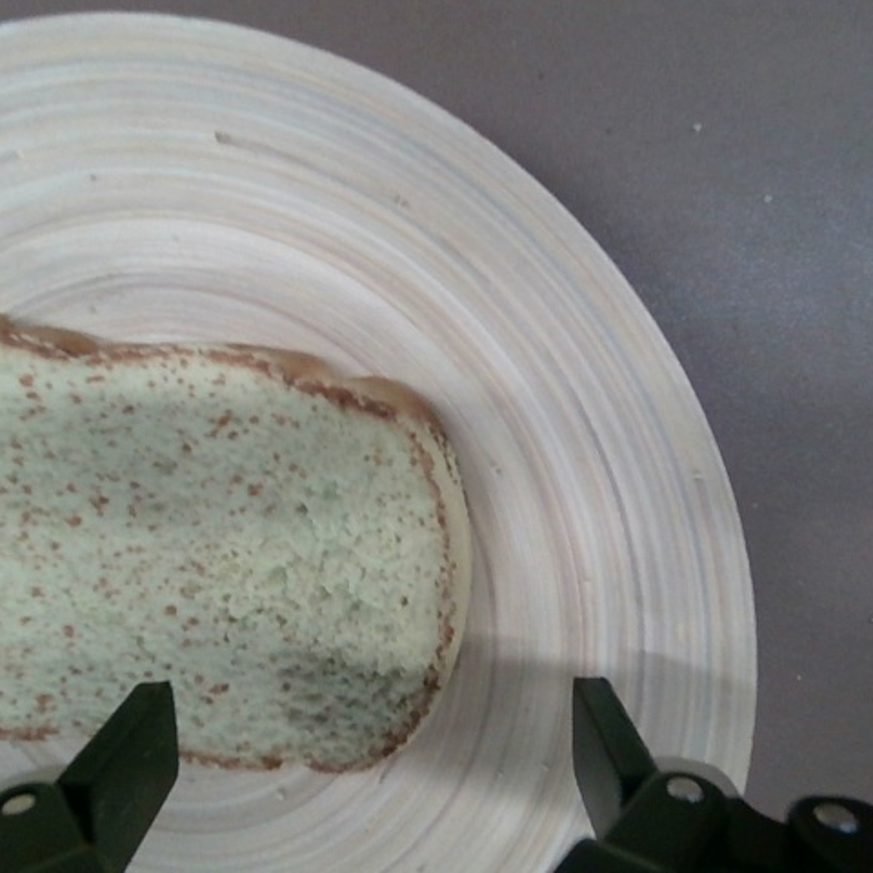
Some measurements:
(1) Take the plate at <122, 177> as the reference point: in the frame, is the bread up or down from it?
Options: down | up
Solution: down
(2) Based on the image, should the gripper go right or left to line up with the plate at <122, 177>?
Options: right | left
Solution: left
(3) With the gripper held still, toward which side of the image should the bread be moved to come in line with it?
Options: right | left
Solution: right
